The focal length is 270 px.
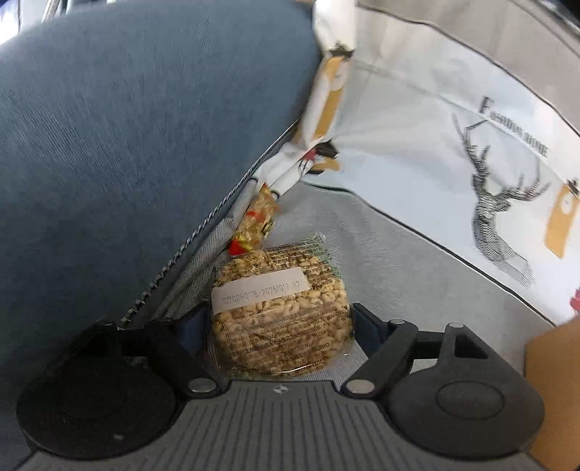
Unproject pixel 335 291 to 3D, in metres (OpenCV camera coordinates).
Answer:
(0.027, 0.025, 0.135)

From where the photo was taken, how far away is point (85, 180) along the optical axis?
0.07 meters

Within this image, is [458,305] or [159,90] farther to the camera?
[458,305]

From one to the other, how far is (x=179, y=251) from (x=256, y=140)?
9.8 cm

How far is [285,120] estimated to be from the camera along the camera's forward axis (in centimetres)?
22.1

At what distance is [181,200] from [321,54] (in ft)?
0.66

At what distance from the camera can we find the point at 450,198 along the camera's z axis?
0.928 ft

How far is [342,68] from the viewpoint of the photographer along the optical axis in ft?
0.71

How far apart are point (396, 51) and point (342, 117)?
0.12 metres

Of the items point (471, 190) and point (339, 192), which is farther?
point (471, 190)

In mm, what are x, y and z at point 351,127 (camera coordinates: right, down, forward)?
(88, -146, 314)

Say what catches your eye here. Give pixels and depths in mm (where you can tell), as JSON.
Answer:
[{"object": "clear-wrapped puffed grain cake", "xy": [281, 311]}, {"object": "blue cushion", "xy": [137, 144], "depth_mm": 87}, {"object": "red-gold candy", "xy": [255, 226], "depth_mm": 192}]

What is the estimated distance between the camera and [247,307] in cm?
12.4

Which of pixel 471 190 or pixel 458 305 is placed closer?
pixel 458 305

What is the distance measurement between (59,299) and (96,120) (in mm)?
62

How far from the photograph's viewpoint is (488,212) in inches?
11.00

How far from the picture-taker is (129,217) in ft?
0.31

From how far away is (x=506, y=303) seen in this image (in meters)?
0.21
